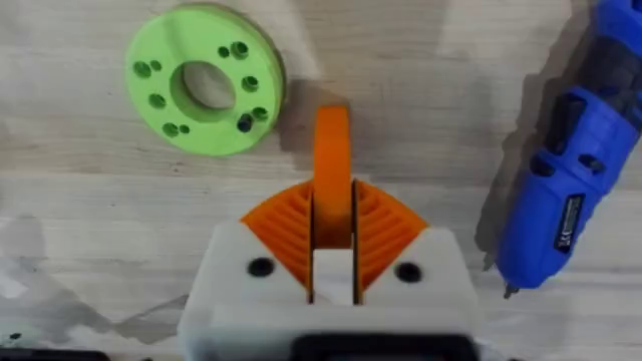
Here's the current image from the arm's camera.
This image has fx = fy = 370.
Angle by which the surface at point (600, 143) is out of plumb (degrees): 79°
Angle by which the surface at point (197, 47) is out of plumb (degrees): 88°
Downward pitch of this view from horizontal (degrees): 55°
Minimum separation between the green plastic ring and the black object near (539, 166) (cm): 16.0 cm
